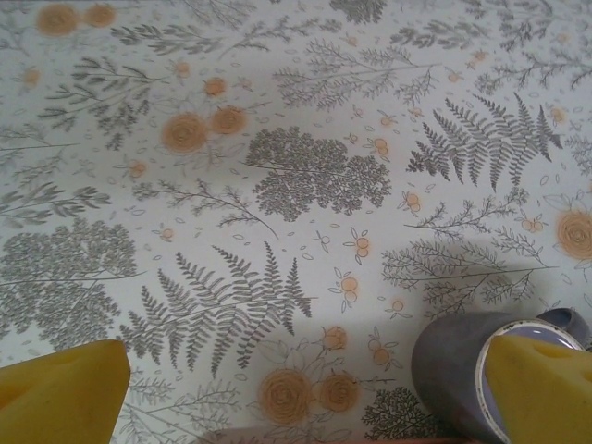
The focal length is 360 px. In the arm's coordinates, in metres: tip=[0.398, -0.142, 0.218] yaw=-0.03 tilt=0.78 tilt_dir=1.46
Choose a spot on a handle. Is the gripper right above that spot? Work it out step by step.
Handle: at (568, 319)
Spot straight below the gripper: (285, 348)
Error right in the image: about 0.201 m
Error up in the image: about 0.016 m
Image right, in the arm's axes = (cos(yaw), sin(yaw)) = (cos(-0.03), sin(-0.03)) = (1.000, -0.030)
Image up, in the arm's axes = (-sin(yaw), cos(yaw)) = (0.030, 1.000)
Move = error right * image right + error up * image up = 0.201 * (1.000, -0.030) + 0.016 * (0.030, 1.000) = (0.201, 0.010) m
Target = tip + move = (0.398, -0.142) + (0.201, 0.010) = (0.599, -0.132) m
Length of the move = sqrt(0.201^2 + 0.010^2) = 0.201 m
Lined up (within 0.02 m)? 0.201 >= 0.02, so no
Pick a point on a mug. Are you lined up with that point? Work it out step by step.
Mug: at (449, 355)
Spot straight below the gripper: (285, 348)
Error right in the image: about 0.104 m
Error up in the image: about -0.006 m
Image right, in the arm's axes = (cos(yaw), sin(yaw)) = (cos(-0.03), sin(-0.03)) = (1.000, -0.030)
Image up, in the arm's axes = (-sin(yaw), cos(yaw)) = (0.030, 1.000)
Move = error right * image right + error up * image up = 0.104 * (1.000, -0.030) + (-0.006) * (0.030, 1.000) = (0.104, -0.009) m
Target = tip + move = (0.398, -0.142) + (0.104, -0.009) = (0.502, -0.151) m
Length of the move = sqrt(0.104^2 + (-0.009)^2) = 0.104 m
Lined up (within 0.02 m)? 0.104 >= 0.02, so no
